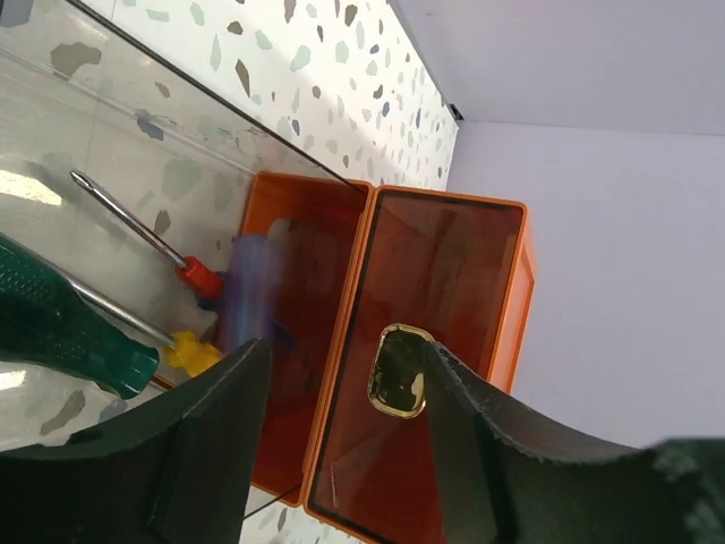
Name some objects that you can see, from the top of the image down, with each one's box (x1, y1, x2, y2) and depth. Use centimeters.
1. screwdriver: [70, 170, 223, 305], 22.0 cm
2. orange plastic box: [242, 173, 536, 544], 19.8 cm
3. green bottle: [0, 235, 160, 399], 12.9 cm
4. screwdriver: [0, 235, 221, 377], 21.0 cm
5. clear plastic container: [219, 235, 281, 355], 22.8 cm

